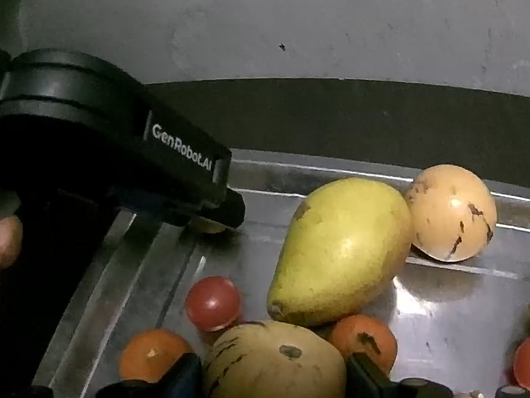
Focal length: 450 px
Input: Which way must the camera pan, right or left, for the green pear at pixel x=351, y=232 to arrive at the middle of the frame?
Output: right
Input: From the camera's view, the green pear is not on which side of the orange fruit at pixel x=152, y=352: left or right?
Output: left
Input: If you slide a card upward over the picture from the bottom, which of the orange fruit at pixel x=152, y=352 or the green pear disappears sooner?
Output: the orange fruit
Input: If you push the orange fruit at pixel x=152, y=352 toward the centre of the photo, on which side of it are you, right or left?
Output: left
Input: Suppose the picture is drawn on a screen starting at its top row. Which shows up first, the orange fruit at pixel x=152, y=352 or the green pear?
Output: the green pear
